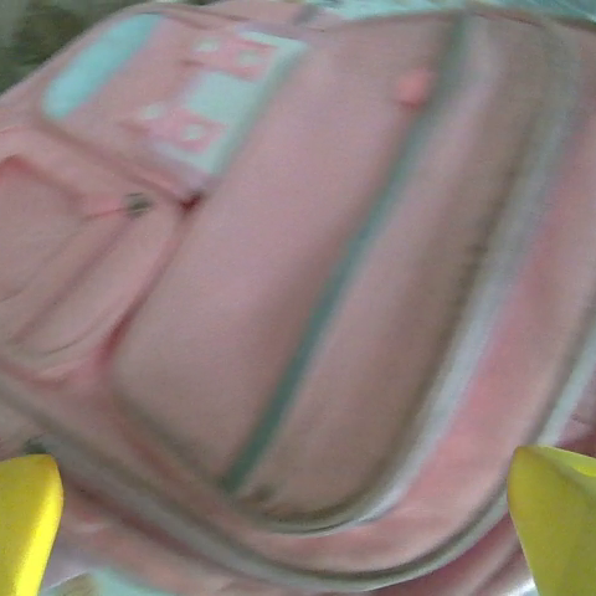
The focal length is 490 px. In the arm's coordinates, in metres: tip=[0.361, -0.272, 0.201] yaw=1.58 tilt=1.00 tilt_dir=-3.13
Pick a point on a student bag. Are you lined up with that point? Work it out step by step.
Student bag: at (283, 286)
Where the gripper would land, going straight down: (283, 523)
Offset right in the picture ≈ 0.002 m
Offset up in the picture ≈ 0.091 m
Picture right, in the arm's axes = (cos(yaw), sin(yaw)) = (cos(1.58), sin(1.58)) = (-0.009, 1.000)
Picture up, in the arm's axes = (-sin(yaw), cos(yaw)) = (-1.000, -0.009)
Move = offset right × picture right + offset up × picture up = 0.002 × (-0.009, 1.000) + 0.091 × (-1.000, -0.009) = (-0.091, 0.001) m
Goal = tip + move = (0.361, -0.272) + (-0.091, 0.001) = (0.270, -0.271) m
Length of the move = √((-0.091)² + 0.001²) = 0.091 m
Lined up (within 0.02 m)? 0.091 ≥ 0.02, so no
